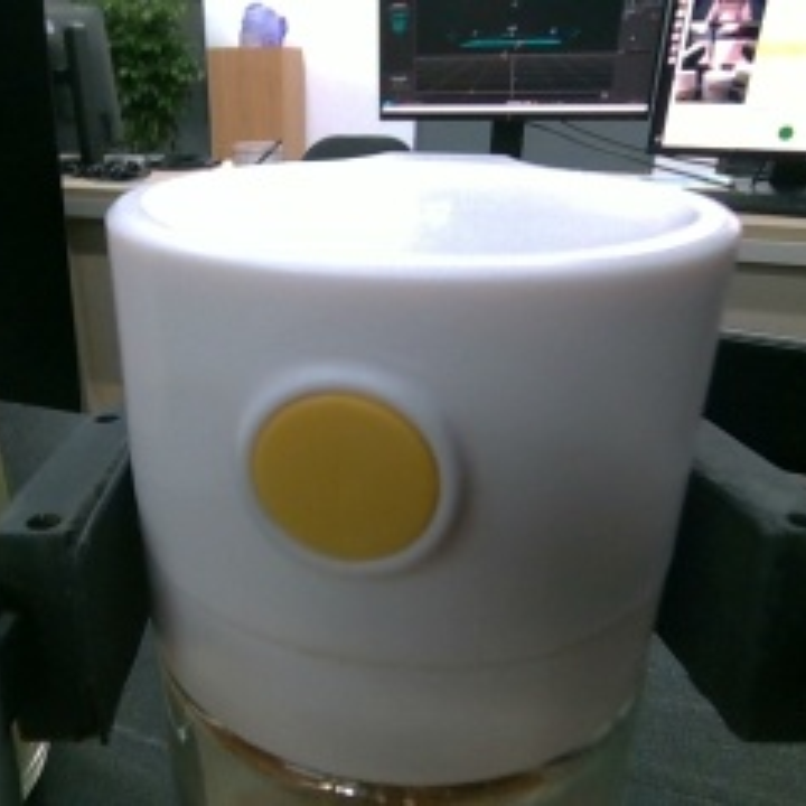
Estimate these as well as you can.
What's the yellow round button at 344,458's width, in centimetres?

1.5 cm

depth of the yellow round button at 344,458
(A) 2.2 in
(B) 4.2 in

A

